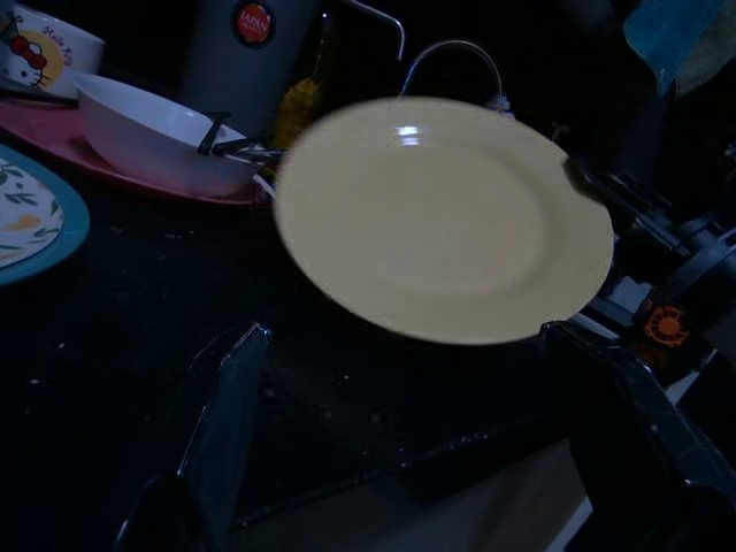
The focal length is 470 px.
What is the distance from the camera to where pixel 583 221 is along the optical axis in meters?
0.289

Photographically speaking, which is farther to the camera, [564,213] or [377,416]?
[564,213]

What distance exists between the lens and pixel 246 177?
38.5 cm

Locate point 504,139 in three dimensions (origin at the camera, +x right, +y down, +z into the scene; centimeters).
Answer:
(9.1, -9.3, 32.8)

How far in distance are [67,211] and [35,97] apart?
24.1 cm

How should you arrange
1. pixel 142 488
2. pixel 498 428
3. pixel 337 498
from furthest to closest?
pixel 498 428 → pixel 337 498 → pixel 142 488

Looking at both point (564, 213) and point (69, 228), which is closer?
point (69, 228)

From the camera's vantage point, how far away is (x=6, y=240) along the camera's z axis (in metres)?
0.181

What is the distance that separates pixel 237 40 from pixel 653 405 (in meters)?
0.543

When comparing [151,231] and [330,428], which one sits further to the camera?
[151,231]

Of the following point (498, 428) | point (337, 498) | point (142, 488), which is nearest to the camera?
point (142, 488)

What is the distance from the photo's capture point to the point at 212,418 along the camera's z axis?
7.3cm

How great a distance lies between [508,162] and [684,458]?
276 millimetres

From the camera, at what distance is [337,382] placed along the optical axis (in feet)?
0.717

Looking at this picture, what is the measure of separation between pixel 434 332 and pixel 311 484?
0.328 feet

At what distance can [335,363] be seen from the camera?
232 mm

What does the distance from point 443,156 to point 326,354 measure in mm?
170

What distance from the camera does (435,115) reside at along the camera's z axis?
0.341 metres

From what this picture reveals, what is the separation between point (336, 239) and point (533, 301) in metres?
0.116

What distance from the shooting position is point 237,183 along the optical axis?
1.249ft

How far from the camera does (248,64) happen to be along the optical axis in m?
0.518

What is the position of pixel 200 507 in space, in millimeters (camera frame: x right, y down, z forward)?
(-25, 34, 66)

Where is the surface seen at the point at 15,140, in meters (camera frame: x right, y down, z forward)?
(-0.228, -0.083, 0.296)
